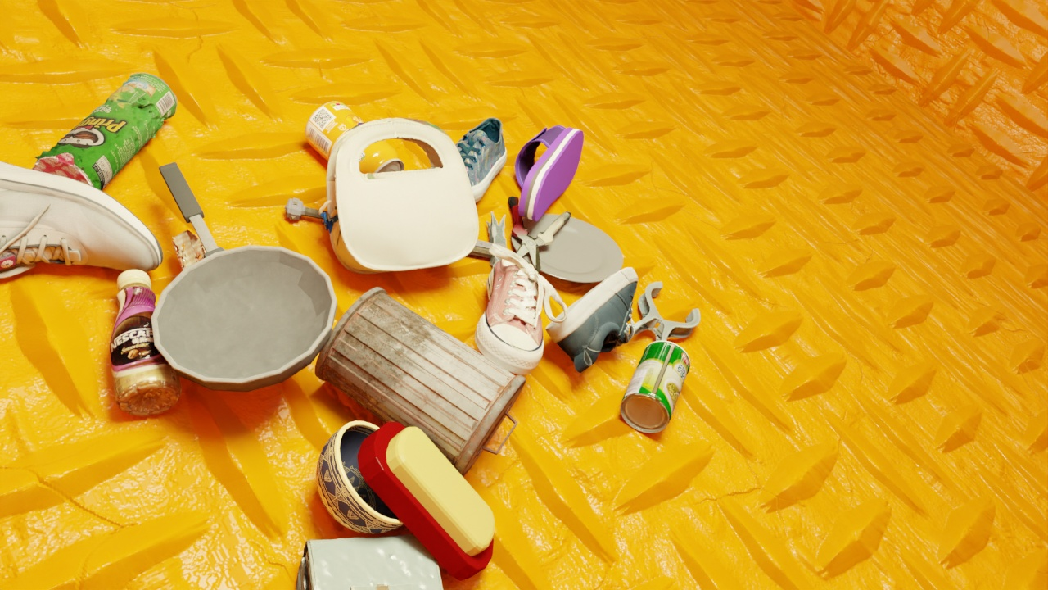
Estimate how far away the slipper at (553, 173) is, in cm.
121.6
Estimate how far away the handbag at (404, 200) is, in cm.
98.5
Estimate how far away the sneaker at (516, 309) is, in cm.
94.8
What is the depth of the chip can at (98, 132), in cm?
94.3
